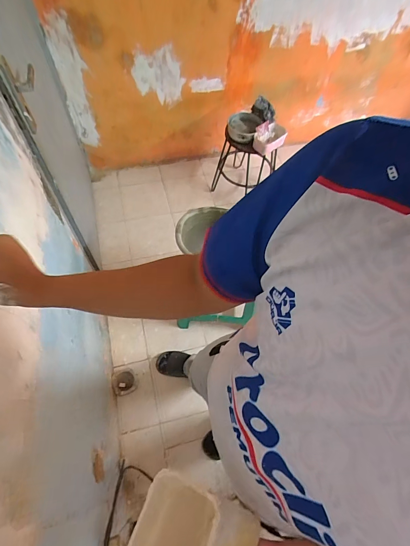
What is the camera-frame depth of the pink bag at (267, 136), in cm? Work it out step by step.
Edge pixels: (253, 135), (287, 135)
Real size parallel to the image plane ≈ 18.1 cm
Size in the image = 287 - 253 = 34 px
Focal length ≈ 300 px
Depth = focal length · real size / size in the image = 300 · 18.1 / 34 = 159.7 cm
